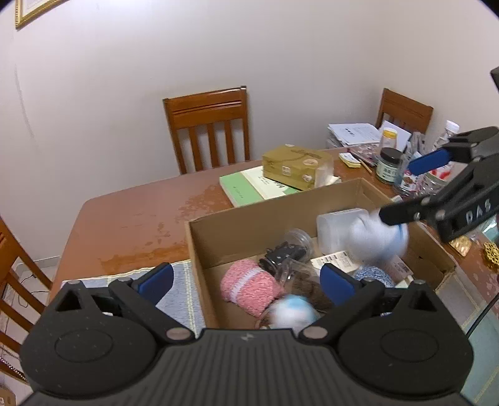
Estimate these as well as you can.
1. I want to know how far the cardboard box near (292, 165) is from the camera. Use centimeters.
40.9 centimeters
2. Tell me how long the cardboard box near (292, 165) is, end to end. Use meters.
0.139 meters
